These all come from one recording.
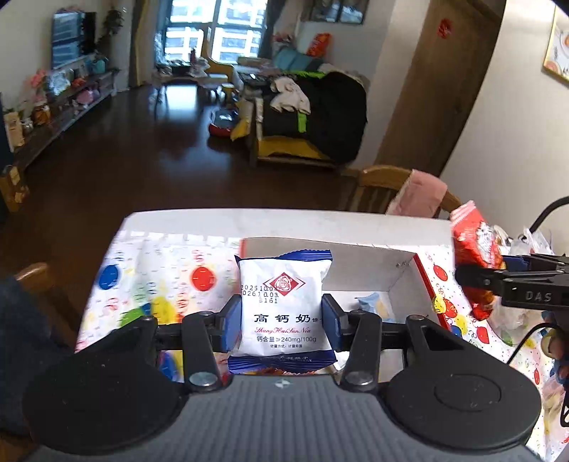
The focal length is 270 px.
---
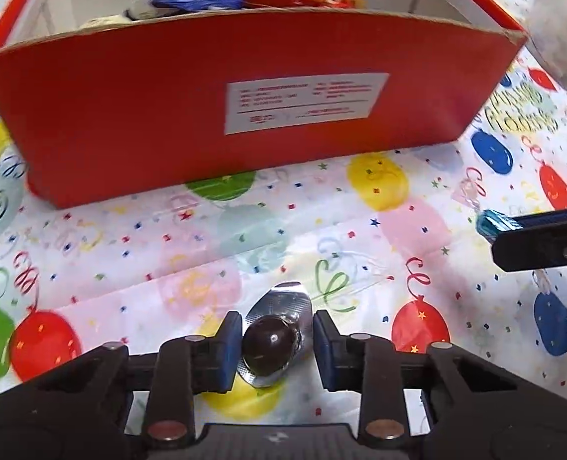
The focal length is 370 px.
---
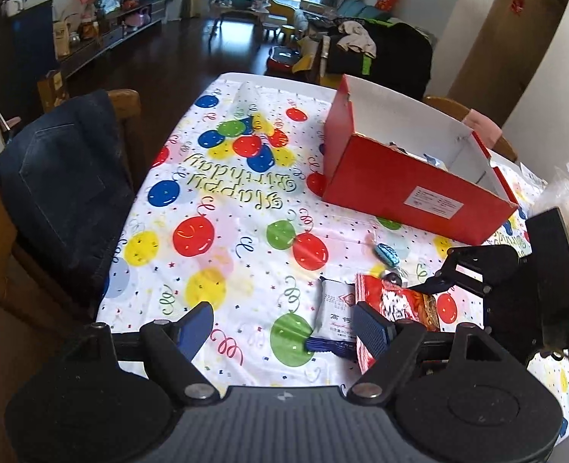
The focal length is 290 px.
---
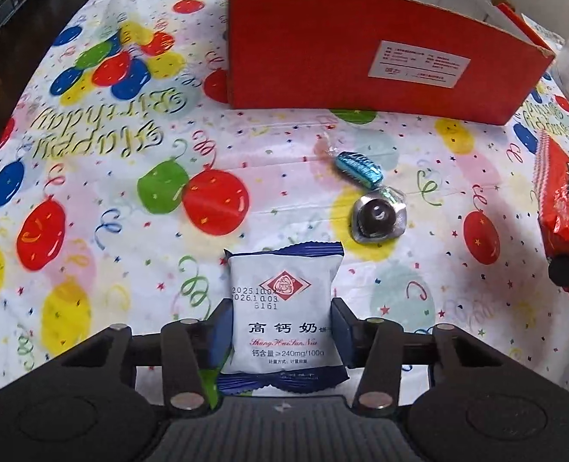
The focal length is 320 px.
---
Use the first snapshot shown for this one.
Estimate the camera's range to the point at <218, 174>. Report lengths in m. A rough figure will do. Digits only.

2.0

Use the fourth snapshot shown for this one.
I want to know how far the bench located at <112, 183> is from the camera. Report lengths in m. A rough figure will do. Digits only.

0.2

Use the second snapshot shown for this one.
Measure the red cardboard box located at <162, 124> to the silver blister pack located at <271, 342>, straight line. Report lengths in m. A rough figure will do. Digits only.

0.1

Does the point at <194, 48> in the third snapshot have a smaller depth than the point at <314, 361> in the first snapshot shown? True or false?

false

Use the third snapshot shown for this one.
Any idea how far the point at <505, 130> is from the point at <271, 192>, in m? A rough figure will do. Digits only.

1.4

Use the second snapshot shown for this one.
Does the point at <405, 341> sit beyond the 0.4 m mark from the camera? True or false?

false

